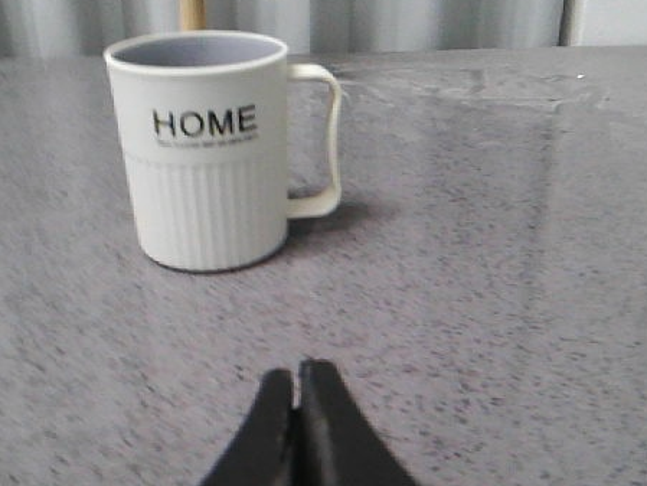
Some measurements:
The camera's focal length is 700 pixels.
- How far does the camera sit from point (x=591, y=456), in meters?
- 0.222 m
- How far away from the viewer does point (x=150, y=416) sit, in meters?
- 0.240 m
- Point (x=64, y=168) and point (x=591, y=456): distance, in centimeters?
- 35.1 cm
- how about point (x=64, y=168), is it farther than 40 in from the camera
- no
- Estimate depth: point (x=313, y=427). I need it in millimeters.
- 92 mm
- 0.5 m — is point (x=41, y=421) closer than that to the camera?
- yes
